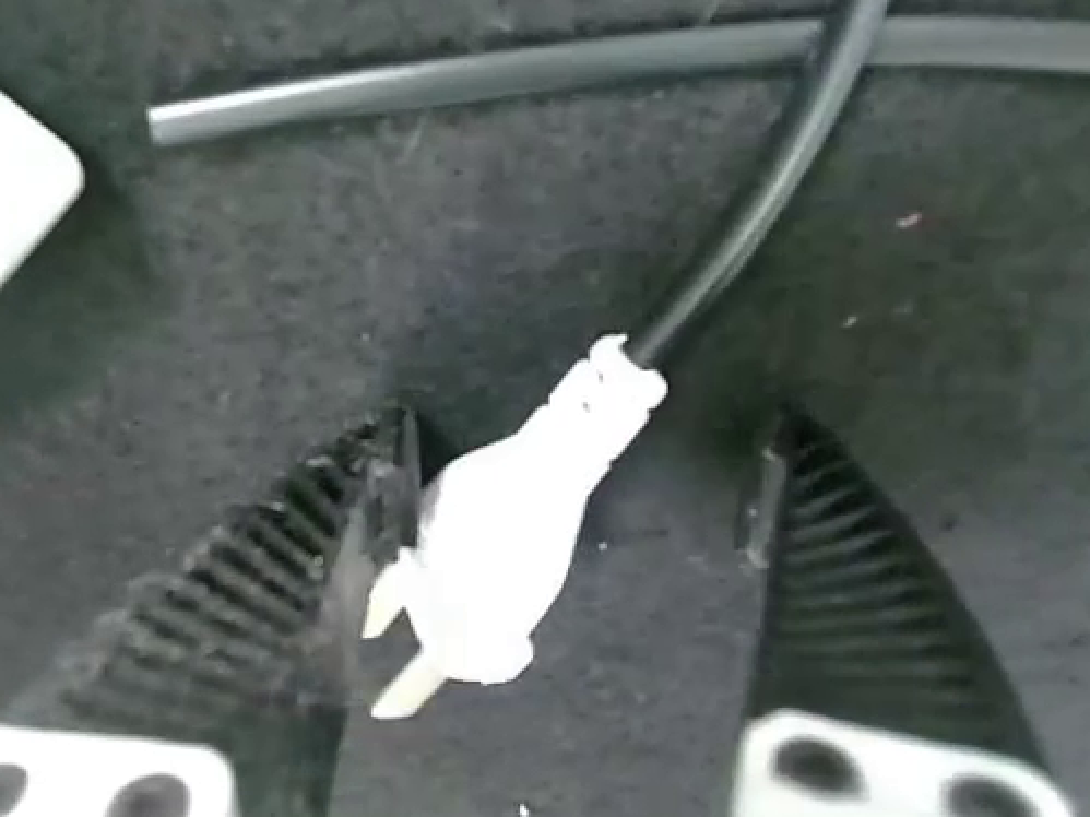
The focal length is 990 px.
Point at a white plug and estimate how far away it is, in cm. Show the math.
Location: (503, 538)
Edges: (427, 491), (569, 563)
Apparent span = √((569 − 427)² + (563 − 491)²) = 159 px
Real span ≈ 1.9 cm
Depth = focal length × real span / apparent span = 990 × 1.9 / 159 = 11.8 cm
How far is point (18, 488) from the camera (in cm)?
12.4
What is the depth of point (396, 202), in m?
0.10
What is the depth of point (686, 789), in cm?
14.8
